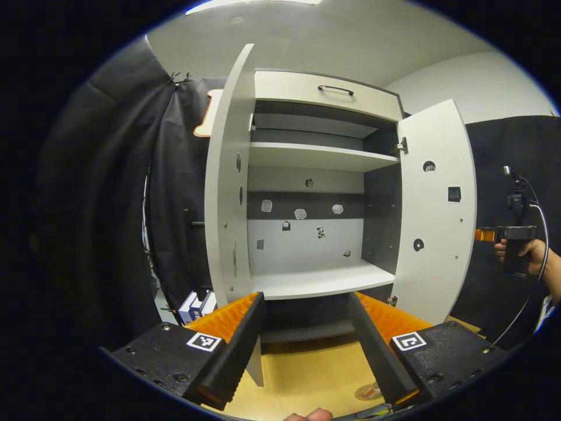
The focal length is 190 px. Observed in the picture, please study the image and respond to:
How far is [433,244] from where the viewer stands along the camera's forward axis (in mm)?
339

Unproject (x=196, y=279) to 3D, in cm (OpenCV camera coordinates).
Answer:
(-39.4, 34.5, 73.6)

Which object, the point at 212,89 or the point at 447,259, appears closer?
the point at 447,259

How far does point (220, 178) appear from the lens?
0.189 meters

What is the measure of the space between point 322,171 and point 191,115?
66.4cm

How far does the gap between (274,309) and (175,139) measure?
0.903 metres

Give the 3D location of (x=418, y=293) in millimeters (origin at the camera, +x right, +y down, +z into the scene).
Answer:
(366, 261, 359)

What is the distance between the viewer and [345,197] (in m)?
0.732

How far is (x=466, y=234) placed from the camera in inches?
9.52

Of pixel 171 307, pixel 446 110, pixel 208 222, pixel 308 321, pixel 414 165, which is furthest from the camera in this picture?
pixel 171 307

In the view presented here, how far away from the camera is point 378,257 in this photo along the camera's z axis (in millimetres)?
612

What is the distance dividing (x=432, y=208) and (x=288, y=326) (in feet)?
1.992

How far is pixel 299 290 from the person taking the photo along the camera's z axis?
482 millimetres

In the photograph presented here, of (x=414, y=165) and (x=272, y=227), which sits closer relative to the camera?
(x=414, y=165)

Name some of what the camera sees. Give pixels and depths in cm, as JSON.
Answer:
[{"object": "open cabinet", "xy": [314, 175], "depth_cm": 72.4}]

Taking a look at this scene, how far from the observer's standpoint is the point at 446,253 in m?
0.291

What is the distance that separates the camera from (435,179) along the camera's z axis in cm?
33.9

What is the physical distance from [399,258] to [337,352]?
0.460m
